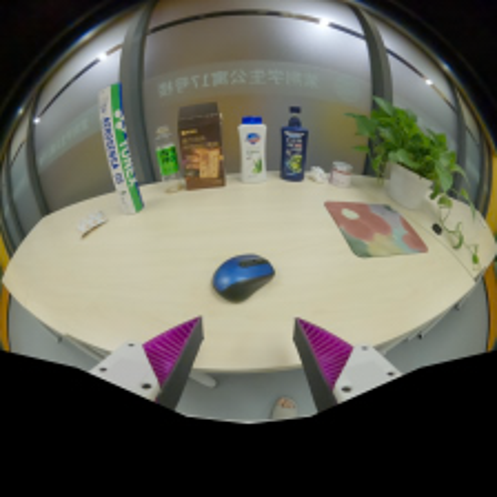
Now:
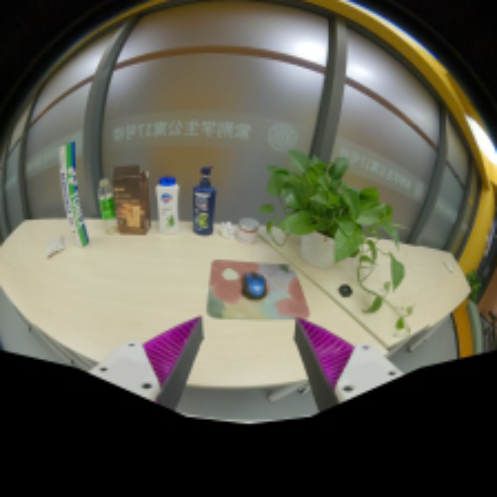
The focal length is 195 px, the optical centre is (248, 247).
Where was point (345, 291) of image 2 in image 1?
[437, 230]
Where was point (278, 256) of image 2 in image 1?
[375, 198]
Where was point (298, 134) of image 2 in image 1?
[359, 87]
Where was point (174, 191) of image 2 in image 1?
[261, 131]
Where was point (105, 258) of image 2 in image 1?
[179, 216]
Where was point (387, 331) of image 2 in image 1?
[469, 265]
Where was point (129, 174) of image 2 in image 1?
[202, 113]
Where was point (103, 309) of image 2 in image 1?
[202, 277]
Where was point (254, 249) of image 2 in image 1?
[352, 192]
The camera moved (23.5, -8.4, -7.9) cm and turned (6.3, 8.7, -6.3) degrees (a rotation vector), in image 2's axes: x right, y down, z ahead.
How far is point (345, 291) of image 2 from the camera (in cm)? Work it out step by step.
Match in image 1: (437, 230)
Lens distortion: too large to triangulate
Estimated depth ≈ 53.0 cm
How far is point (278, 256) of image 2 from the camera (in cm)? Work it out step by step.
Match in image 1: (375, 198)
Lens distortion: too large to triangulate
Estimated depth ≈ 64.8 cm
